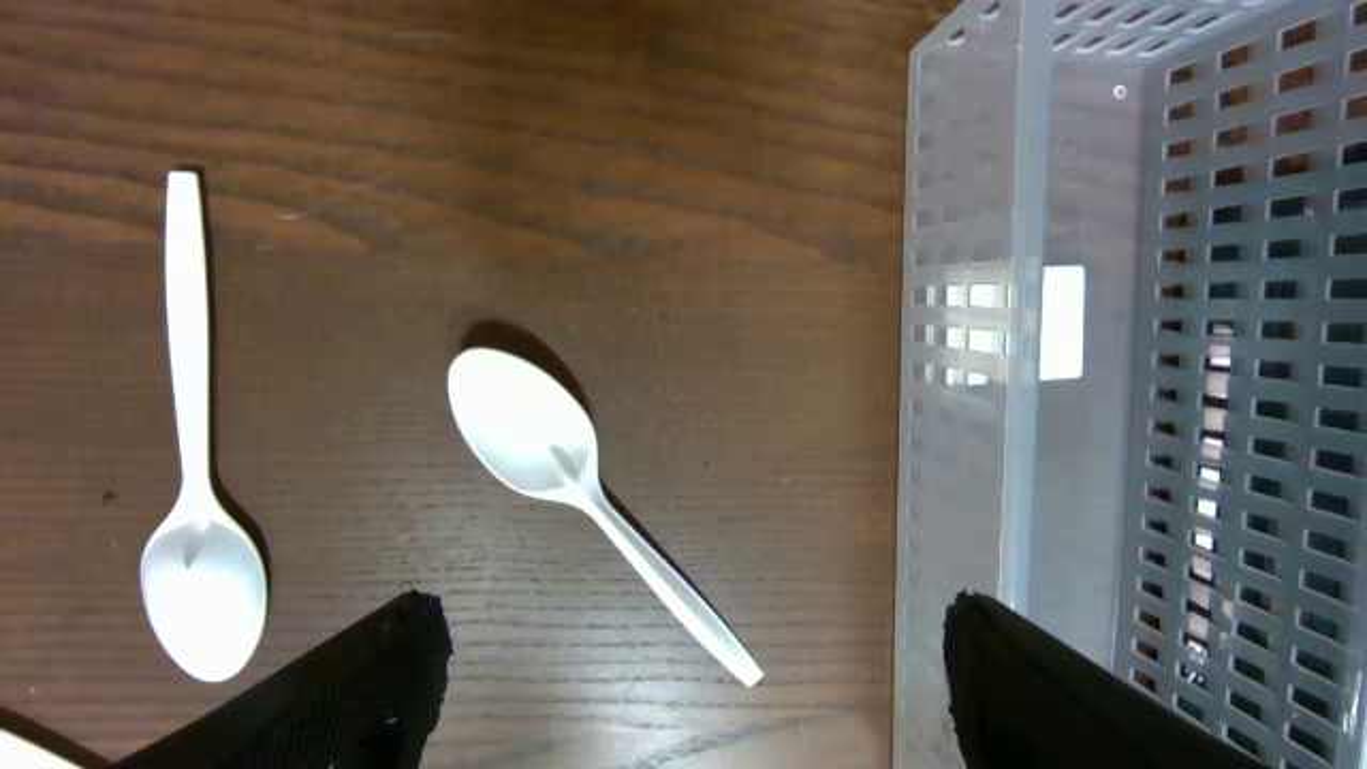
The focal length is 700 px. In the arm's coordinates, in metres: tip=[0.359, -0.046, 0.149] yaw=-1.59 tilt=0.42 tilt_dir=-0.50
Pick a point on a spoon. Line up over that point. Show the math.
Spoon: pixel (524, 424)
Where the gripper would land: (597, 442)
Error right in the image ≈ -0.025 m
Error up in the image ≈ 0.007 m
Image right, in the arm's axes = (cos(yaw), sin(yaw)) = (cos(-1.59), sin(-1.59)) = (-0.019, -1.000)
Image up, in the arm's axes = (-sin(yaw), cos(yaw)) = (1.000, -0.019)
Move = error right × image right + error up × image up = -0.025 × (-0.019, -1.000) + 0.007 × (1.000, -0.019) = (0.007, 0.025) m
Target = tip + move = (0.359, -0.046) + (0.007, 0.025) = (0.366, -0.021) m
Distance to move = √(0.007² + 0.025²) = 0.026 m
Lined up to begin with (within 0.02 m)? 0.026 ≥ 0.02, so no
